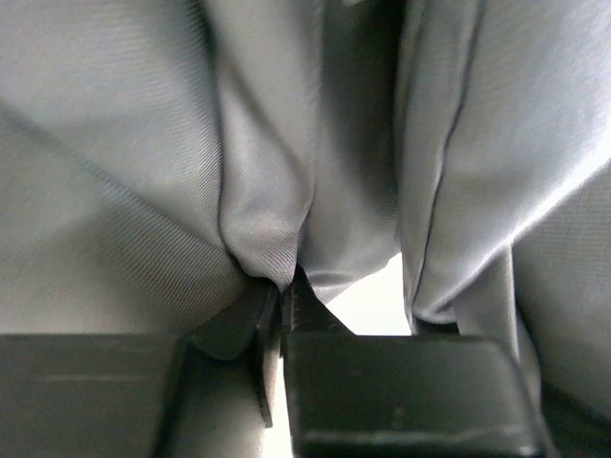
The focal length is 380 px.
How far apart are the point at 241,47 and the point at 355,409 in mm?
76

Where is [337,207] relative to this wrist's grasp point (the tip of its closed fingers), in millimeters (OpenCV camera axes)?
(18, -25, -31)

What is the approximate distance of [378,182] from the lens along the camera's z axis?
0.119 m

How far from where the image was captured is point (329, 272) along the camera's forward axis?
0.140 meters

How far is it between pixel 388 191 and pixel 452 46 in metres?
0.056

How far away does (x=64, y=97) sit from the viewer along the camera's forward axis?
7.2cm

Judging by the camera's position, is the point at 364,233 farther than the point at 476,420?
Yes

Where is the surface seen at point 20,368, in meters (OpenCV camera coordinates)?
(-0.024, 0.012, 0.032)

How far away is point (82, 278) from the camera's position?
0.093 meters

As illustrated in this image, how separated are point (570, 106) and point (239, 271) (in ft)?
0.308

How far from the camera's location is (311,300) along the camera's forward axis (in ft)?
0.345

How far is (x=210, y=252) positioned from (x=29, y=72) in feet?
0.201

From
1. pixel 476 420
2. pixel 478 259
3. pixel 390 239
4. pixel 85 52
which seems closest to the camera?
pixel 476 420

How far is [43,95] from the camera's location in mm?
71

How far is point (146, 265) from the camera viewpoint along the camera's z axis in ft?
0.333

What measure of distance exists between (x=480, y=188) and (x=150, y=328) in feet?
0.311

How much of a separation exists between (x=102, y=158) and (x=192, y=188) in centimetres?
2.2

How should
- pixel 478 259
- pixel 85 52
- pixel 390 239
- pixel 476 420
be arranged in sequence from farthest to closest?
pixel 390 239
pixel 478 259
pixel 85 52
pixel 476 420

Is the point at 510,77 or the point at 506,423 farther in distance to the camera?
the point at 510,77

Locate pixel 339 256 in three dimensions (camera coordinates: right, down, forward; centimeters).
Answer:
(1.5, 0.8, 13.4)

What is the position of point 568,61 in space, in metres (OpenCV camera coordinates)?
(0.047, -0.030, 0.064)

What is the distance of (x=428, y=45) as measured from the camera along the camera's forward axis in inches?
2.98

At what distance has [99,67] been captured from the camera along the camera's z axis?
0.235ft

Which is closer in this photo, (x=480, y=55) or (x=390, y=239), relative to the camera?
(x=480, y=55)

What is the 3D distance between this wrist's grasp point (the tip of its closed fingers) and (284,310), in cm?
4.9

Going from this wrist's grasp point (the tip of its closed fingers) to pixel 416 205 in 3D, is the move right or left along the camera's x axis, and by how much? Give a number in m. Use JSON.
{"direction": "right", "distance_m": 0.038}
